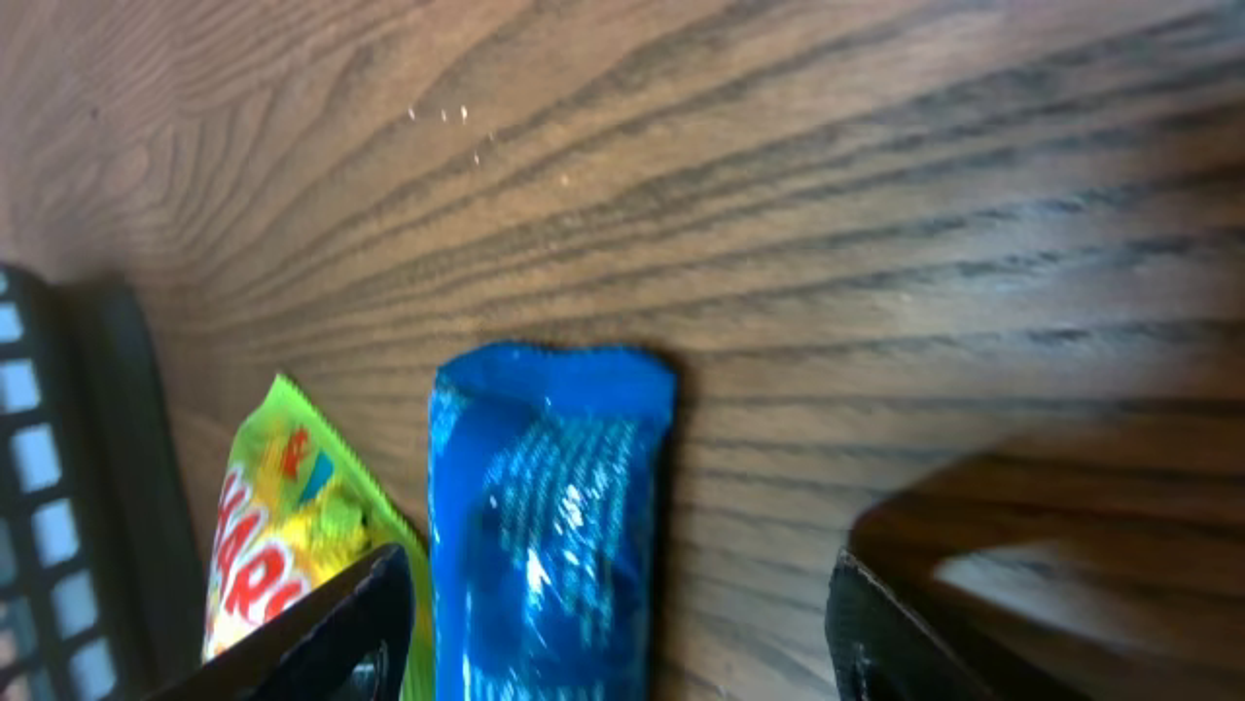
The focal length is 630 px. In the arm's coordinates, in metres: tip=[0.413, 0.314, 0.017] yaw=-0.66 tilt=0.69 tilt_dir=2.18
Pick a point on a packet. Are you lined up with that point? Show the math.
Packet: at (547, 417)
Spot straight below the gripper: (652, 552)
Error right in the image ≈ -0.023 m
Error up in the image ≈ 0.018 m
Image right, in the arm's axes = (cos(yaw), sin(yaw)) = (cos(-0.66), sin(-0.66)) = (0.790, -0.613)
Image up, in the arm's axes = (-sin(yaw), cos(yaw)) = (0.613, 0.790)
Move = error right × image right + error up × image up = -0.023 × (0.790, -0.613) + 0.018 × (0.613, 0.790) = (-0.007, 0.028) m
New position = tip + move = (0.413, 0.314) + (-0.007, 0.028) = (0.406, 0.342) m
Distance to move = √((-0.007)² + 0.028²) = 0.029 m
Lined up (within 0.02 m)? 0.029 ≥ 0.02, so no
